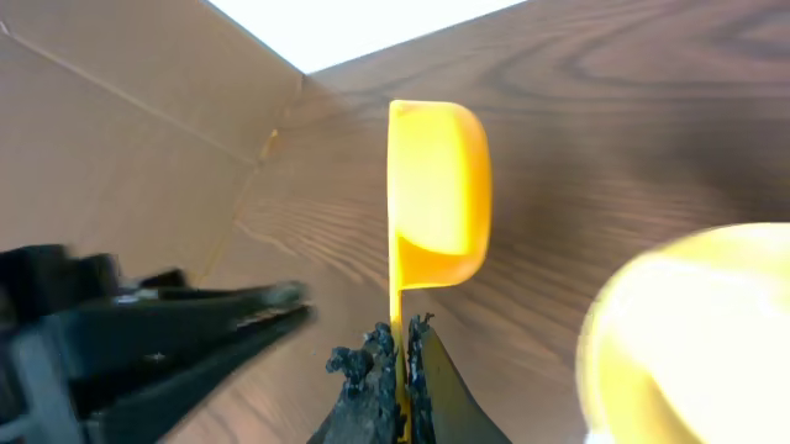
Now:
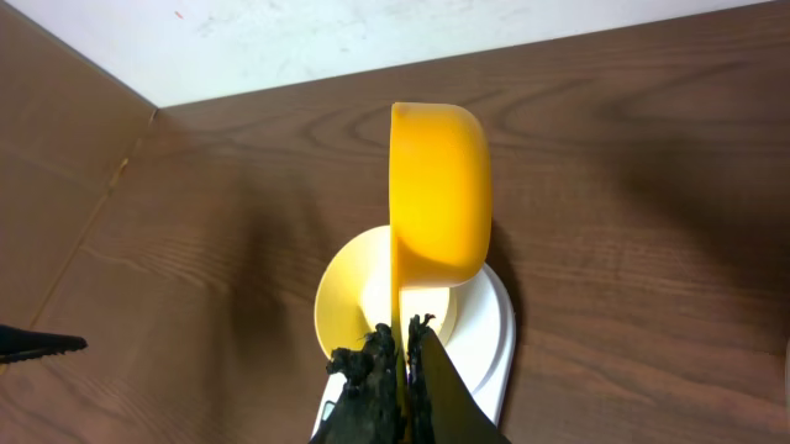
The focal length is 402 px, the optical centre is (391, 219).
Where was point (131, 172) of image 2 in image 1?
[279, 143]
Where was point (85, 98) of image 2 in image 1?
[237, 66]
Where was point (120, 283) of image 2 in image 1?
[269, 264]
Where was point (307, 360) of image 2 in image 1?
[519, 419]
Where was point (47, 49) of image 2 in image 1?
[203, 17]
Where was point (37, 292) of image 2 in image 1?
[199, 266]
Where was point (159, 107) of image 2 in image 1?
[306, 74]
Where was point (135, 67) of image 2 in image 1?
[282, 26]
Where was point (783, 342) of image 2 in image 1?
out of view
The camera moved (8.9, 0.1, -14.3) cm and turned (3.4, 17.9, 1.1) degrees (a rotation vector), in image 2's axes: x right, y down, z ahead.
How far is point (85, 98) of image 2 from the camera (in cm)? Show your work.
Match in image 1: (237, 66)
Lens distortion: small
Without the rotation = (237, 66) rotated by (-3.4, -17.9, -1.1) degrees = (70, 71)
Shift in y = 71 - 98 = -27 px
Pixels from centre = 71 - 219 = -148 px
Depth = (focal length * move down - pixels from centre * move ahead) / shift = (402 * 0.1 - (-148) * (-14.3)) / (-27) = (40.2 - 2116.4) / (-27) = -2076.2 / (-27) = 76.9 cm
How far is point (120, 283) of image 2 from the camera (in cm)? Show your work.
Match in image 1: (269, 264)
Lens distortion: small
Without the rotation = (269, 264) rotated by (-3.4, -17.9, -1.1) degrees = (111, 302)
Shift in y = 302 - 283 = 19 px
Pixels from centre = 302 - 219 = 83 px
Depth = (focal length * move down - pixels from centre * move ahead) / shift = (402 * 0.1 - 83 * (-14.3)) / 19 = (40.2 - (-1186.9)) / 19 = 1227.1 / 19 = 64.6 cm
